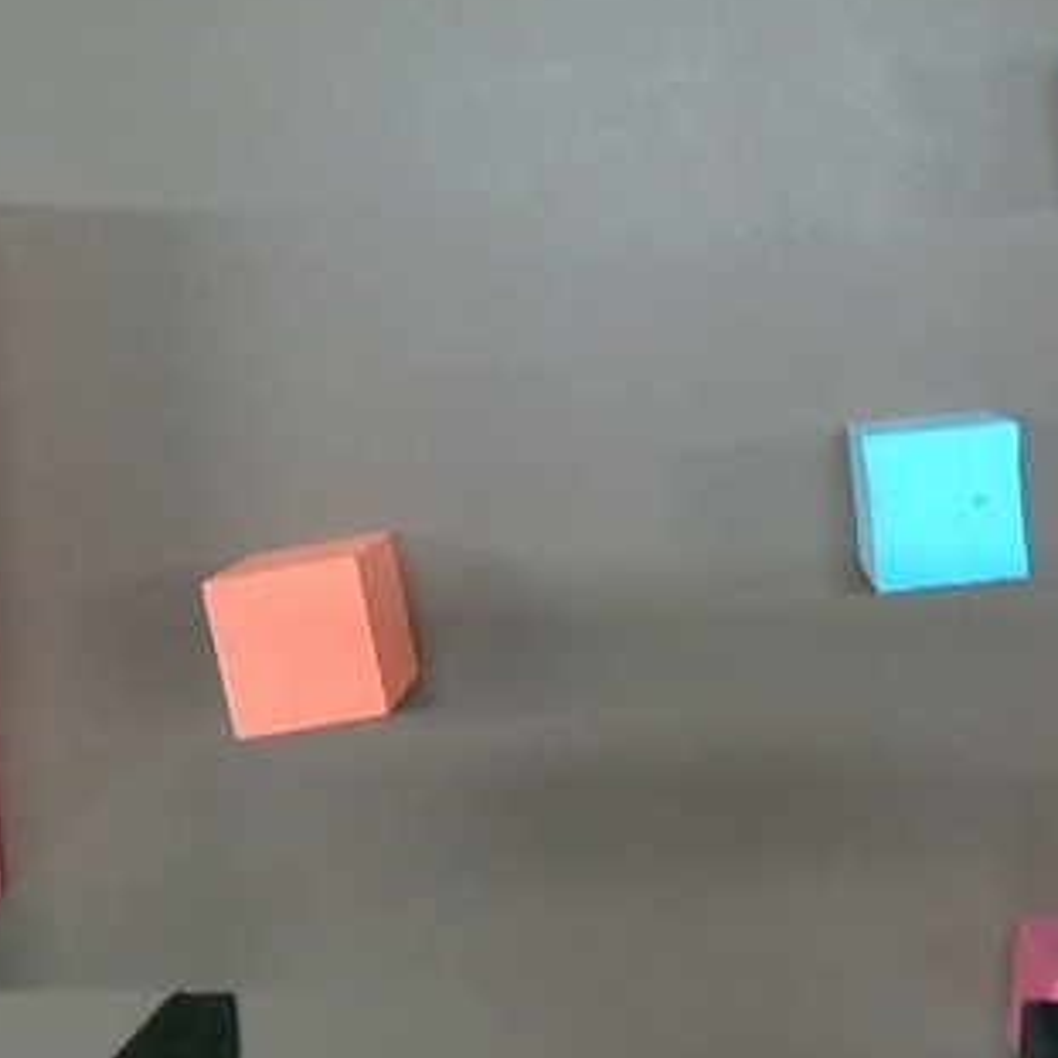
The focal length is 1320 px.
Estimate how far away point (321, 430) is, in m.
0.546
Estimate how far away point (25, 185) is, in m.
0.529
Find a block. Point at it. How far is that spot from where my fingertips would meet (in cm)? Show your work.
Where the fingertips would meet: pixel (635, 1030), depth ≈ 16.4 cm
Block: pixel (311, 627), depth ≈ 49.8 cm
Ahead = object depth − fingertip depth = 49.8 − 16.4 = 33.4 cm
Right of the fingertips ≈ -14.3 cm
Down from the fingertips ≈ -2.6 cm
Distance = √(ahead² + right² + down²) = √(33.4² + (-14.3)² + (-2.6)²) = 36.4 cm
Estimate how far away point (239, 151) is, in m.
0.528
